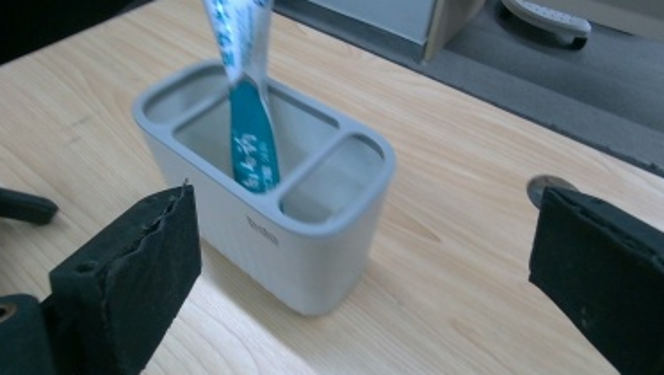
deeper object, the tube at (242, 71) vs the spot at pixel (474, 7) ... spot at pixel (474, 7)
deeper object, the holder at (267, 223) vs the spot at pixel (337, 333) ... spot at pixel (337, 333)
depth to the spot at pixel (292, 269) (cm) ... 21
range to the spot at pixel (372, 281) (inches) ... 11
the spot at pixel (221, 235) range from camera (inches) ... 10
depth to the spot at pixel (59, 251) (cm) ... 29
